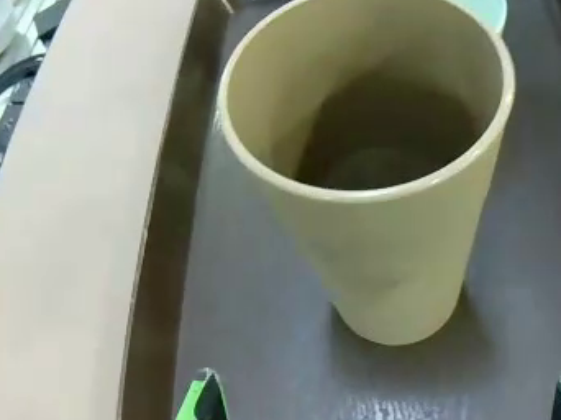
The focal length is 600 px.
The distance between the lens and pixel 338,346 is 29.4cm.
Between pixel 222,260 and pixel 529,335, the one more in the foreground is pixel 529,335.
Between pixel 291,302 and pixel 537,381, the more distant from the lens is pixel 291,302.
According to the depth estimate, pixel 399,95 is 23.2cm from the camera.
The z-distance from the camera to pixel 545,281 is 28.4cm.
